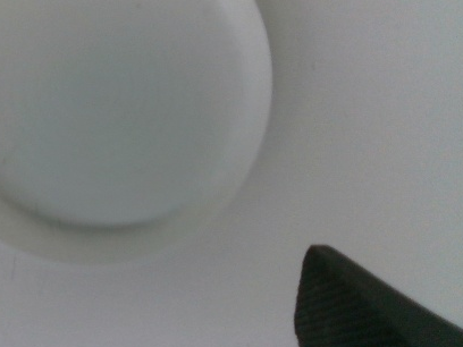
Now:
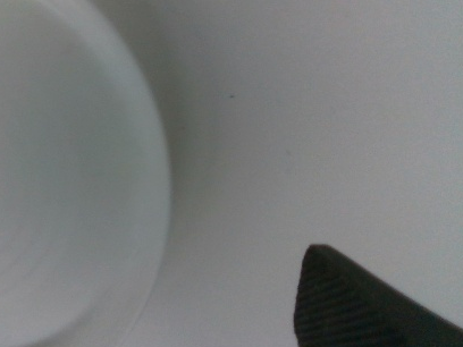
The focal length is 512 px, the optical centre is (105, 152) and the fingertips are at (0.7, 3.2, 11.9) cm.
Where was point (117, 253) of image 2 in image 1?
[203, 173]
